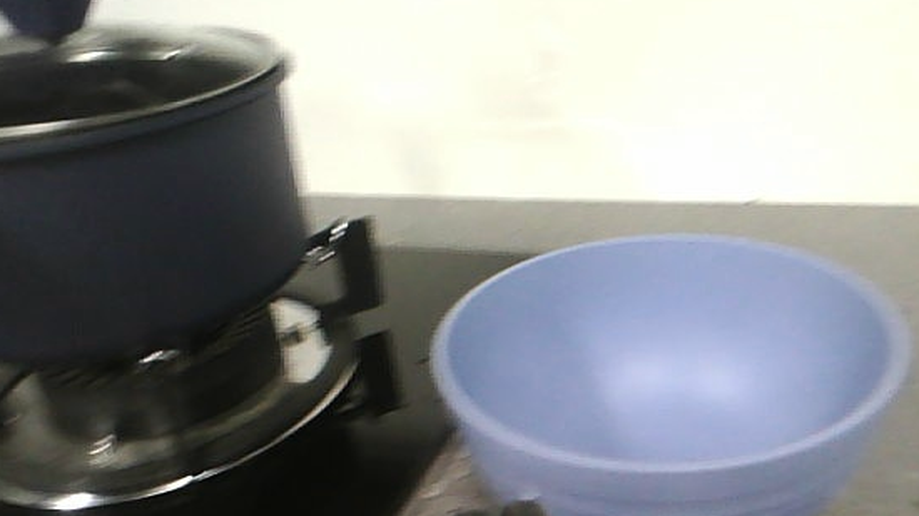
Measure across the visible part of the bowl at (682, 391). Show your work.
Real size ~ 12.4 cm
Edge pixels: (455, 420), (901, 383)
Size in pixels = sqrt((901 - 455)**2 + (420 - 383)**2) = 448 px
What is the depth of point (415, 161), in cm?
60.7
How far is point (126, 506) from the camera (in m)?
0.32
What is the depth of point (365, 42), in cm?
57.1
